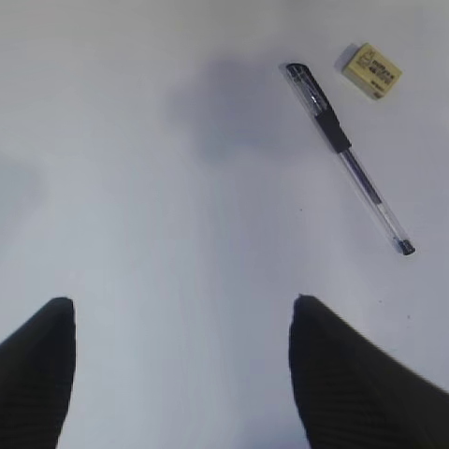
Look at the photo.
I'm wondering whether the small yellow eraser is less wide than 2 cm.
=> no
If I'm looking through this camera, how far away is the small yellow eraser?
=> approx. 31 cm
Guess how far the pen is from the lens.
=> approx. 31 cm
